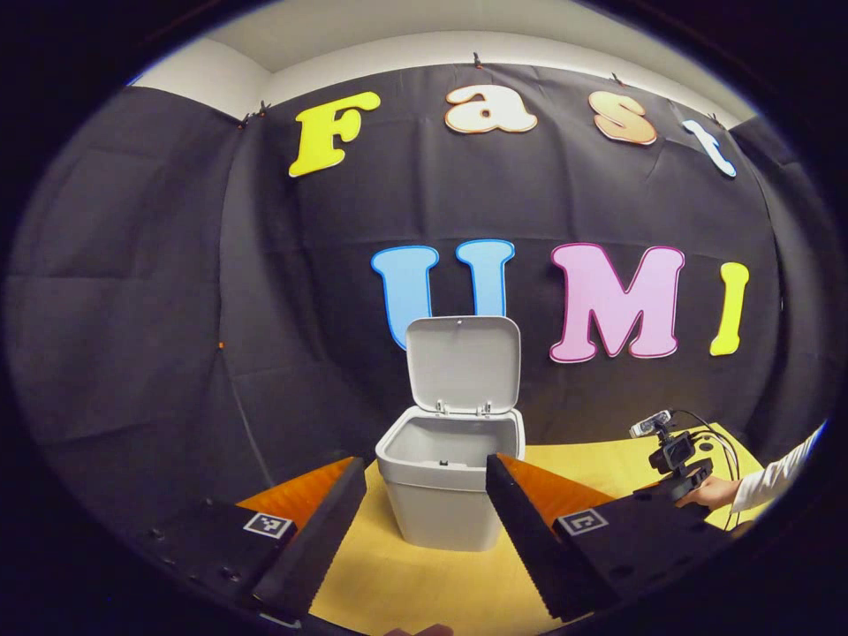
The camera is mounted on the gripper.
Set the gripper width for the bin lid located at column 463, row 347: how wide is it?
A: 14.1 inches B: 7.6 inches
B
How far off is the bin lid located at column 463, row 347 from whoever took this picture?
A: 4.2 inches B: 38.5 inches C: 18.4 inches D: 8.8 inches
C
For this image, determine the depth of the white garbage bin located at column 463, row 425.
A: 32.1 inches B: 19.8 inches
B
